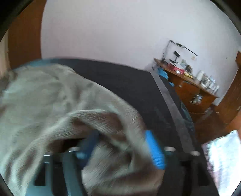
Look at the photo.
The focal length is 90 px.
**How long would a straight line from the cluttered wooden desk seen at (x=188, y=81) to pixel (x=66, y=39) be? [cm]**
210.7 cm

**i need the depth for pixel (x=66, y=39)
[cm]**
106.8 cm

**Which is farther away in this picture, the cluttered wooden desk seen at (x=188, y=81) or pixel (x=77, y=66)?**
The cluttered wooden desk seen at (x=188, y=81)

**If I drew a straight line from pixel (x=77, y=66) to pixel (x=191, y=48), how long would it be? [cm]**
188.3 cm

